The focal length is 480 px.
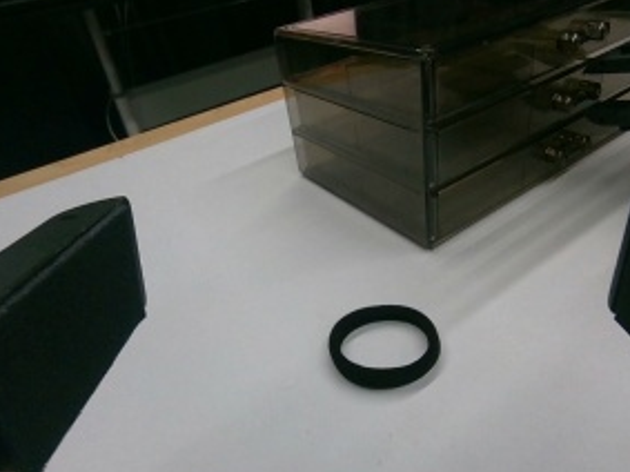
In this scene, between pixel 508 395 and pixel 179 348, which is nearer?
pixel 508 395

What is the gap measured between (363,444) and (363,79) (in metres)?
0.170

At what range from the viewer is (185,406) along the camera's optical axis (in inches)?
7.90

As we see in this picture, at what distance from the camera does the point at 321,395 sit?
0.194 meters

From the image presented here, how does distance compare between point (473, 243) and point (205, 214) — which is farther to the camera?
point (205, 214)

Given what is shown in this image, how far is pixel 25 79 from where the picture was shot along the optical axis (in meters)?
1.660

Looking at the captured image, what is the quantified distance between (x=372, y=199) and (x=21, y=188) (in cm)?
31.9

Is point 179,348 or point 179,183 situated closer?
point 179,348

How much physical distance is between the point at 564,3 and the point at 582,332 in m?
0.172

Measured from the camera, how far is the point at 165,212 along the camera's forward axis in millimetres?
339

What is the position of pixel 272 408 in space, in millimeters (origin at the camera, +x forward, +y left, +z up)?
(193, 16, -68)

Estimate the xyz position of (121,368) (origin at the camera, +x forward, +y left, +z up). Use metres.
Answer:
(0.224, 0.087, -0.060)

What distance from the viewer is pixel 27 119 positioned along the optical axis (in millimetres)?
1707

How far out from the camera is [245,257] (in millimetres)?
281

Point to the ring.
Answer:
(386,343)

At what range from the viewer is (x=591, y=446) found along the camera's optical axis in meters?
0.158

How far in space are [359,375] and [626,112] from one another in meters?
0.214

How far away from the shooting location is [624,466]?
5.94 inches
